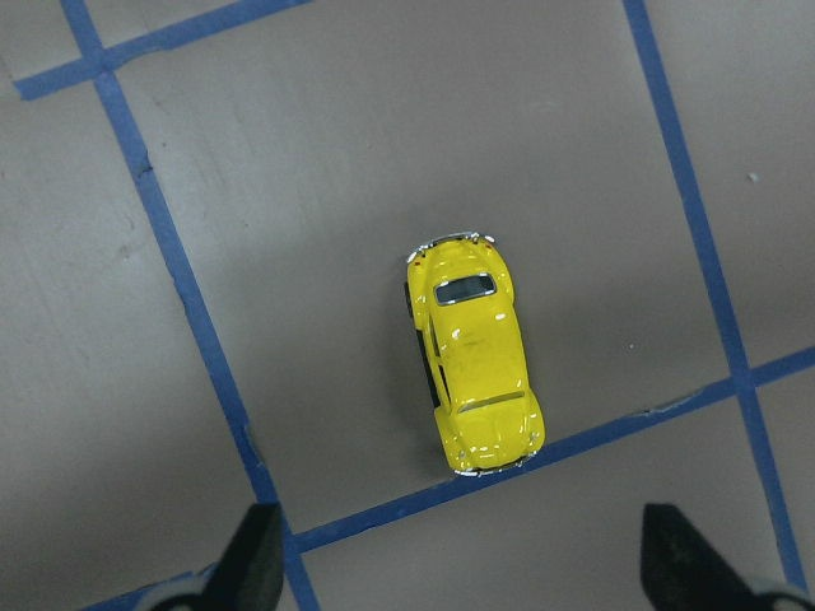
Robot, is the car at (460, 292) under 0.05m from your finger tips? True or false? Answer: False.
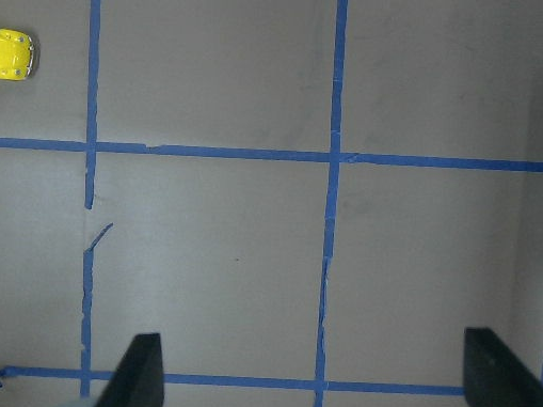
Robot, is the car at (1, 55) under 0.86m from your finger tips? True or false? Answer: True.
